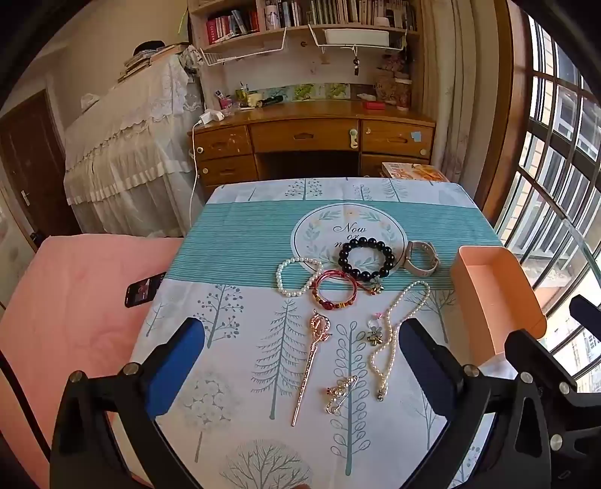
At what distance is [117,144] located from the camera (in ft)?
3.172

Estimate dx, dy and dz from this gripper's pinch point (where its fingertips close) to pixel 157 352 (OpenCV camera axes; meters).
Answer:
(-0.057, 0.005, -0.055)

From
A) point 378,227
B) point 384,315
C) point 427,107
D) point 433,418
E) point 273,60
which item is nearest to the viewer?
point 433,418

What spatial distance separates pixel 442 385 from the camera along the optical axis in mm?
64

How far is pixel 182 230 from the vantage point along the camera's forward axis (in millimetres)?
1302

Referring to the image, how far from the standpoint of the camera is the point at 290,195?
20.03 inches

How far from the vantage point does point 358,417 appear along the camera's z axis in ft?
0.652

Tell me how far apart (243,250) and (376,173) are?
83.3 cm

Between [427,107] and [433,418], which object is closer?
[433,418]

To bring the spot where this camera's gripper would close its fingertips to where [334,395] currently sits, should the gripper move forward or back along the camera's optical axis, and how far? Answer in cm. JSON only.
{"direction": "forward", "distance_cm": 8.7}

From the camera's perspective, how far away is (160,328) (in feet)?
0.979

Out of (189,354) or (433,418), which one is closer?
(189,354)

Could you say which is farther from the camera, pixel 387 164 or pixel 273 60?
pixel 273 60

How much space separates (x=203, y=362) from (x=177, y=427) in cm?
9.9

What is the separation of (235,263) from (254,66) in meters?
1.407

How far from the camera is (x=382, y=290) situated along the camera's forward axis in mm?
312

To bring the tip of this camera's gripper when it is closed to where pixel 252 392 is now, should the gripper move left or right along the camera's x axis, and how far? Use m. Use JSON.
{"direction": "left", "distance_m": 0.054}

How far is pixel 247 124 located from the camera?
91.7cm

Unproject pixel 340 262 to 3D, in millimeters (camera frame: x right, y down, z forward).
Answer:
(63, 11, 346)

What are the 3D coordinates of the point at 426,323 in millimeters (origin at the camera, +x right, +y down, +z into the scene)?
(170, 91, 265)

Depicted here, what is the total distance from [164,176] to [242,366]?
1171 millimetres

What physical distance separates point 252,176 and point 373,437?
1.153 meters

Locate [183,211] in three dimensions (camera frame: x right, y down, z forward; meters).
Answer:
(-0.667, -0.248, 1.196)

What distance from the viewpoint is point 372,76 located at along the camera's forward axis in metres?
1.029

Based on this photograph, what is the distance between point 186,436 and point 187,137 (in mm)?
1335

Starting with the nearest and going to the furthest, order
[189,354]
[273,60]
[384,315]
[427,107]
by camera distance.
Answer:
1. [189,354]
2. [384,315]
3. [427,107]
4. [273,60]

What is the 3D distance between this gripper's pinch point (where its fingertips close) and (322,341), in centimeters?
15.9
